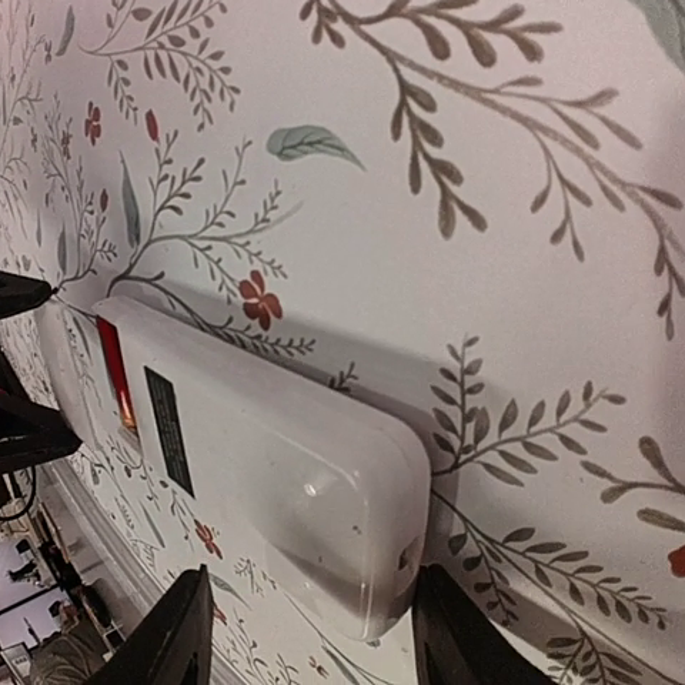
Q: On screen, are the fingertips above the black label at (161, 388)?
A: no
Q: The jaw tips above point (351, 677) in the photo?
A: yes
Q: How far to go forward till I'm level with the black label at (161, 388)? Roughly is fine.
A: approximately 0.04m
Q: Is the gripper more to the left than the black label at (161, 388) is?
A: no
